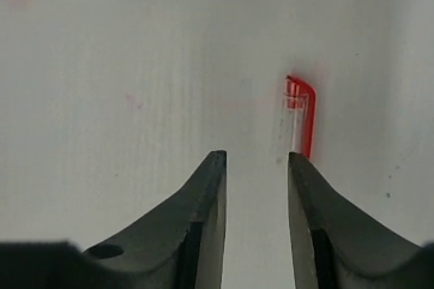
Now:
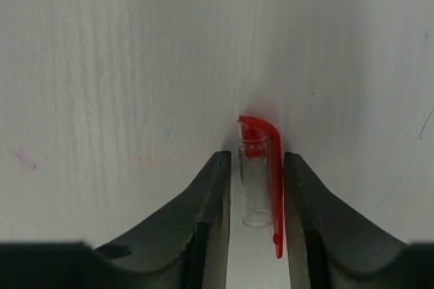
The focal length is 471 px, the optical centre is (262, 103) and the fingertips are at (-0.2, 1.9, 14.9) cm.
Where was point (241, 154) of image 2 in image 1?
[284, 105]
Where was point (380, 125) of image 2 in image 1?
[406, 85]
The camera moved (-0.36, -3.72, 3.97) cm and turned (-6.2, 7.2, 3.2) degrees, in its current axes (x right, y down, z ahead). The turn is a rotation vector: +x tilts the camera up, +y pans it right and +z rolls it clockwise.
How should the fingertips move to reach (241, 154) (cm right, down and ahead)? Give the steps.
In image 1: (284, 105)
Lens distortion: small
Corrected for the turn = (284, 105) rotated by (6.2, -7.2, -3.2) degrees = (223, 54)
Shift in y = 54 − 154 = -100 px
Pixels from centre = 54 − 103 = -49 px
Depth = (focal length × move down − pixels from centre × move ahead) ÷ shift = (471 × (-3.72) − (-49) × 3.97) ÷ (-100) = (-1752.12 − (-194.53)) ÷ (-100) = -1557.59 ÷ (-100) = 15.6 cm
Right of the camera = (x − centre x) × depth ÷ focal length = (241 − 262) × 15.6 ÷ 471 = -0.7 cm
Down from the camera = (y − centre y) × depth ÷ focal length = (154 − 103) × 15.6 ÷ 471 = 1.7 cm
Offset = (right, down, depth) − fingertips = (-0.7, 1.7, 15.6) − (-0.2, 1.9, 14.9) = (-0.5, -0.2, 0.7) cm
Between the fingers? maybe
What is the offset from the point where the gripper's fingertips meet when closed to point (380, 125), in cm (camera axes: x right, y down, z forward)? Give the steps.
In image 1: (406, 85)
Lens distortion: small
Corrected for the turn = (406, 85) rotated by (6.2, -7.2, -3.2) degrees = (342, 29)
Shift in y = 29 − 125 = -96 px
Pixels from centre = 29 − 103 = -74 px
Depth = (focal length × move down − pixels from centre × move ahead) ÷ shift = (471 × (-3.72) − (-74) × 3.97) ÷ (-96) = (-1752.12 − (-293.78)) ÷ (-96) = -1458.34 ÷ (-96) = 15.2 cm
Right of the camera = (x − centre x) × depth ÷ focal length = (380 − 262) × 15.2 ÷ 471 = 3.8 cm
Down from the camera = (y − centre y) × depth ÷ focal length = (125 − 103) × 15.2 ÷ 471 = 0.7 cm
Offset = (right, down, depth) − fingertips = (3.8, 0.7, 15.2) − (-0.2, 1.9, 14.9) = (4.0, -1.2, 0.3) cm
Between the fingers? maybe
